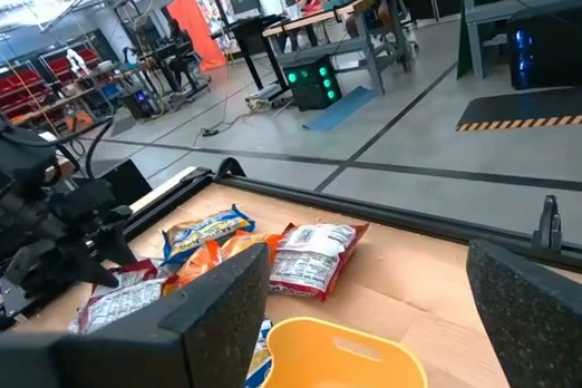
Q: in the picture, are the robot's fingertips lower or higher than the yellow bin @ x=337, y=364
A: higher
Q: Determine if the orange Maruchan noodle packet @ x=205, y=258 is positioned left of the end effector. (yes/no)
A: yes
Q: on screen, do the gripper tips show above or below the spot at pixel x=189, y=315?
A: above
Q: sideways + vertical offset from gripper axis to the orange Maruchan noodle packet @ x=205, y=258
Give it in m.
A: 0.167m left, then 0.165m down
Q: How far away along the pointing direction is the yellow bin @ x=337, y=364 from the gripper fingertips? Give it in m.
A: 0.129m
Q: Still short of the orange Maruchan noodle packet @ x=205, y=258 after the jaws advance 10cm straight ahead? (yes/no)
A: yes
